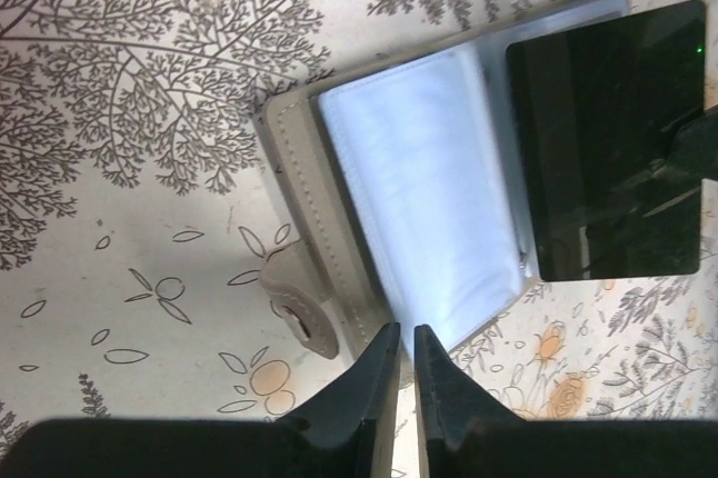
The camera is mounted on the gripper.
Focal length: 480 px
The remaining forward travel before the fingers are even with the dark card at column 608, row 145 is 4.5 cm.
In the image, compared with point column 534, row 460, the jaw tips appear higher.
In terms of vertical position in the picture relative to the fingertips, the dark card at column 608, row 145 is further up.
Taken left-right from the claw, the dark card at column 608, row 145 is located 6.3 cm to the right.
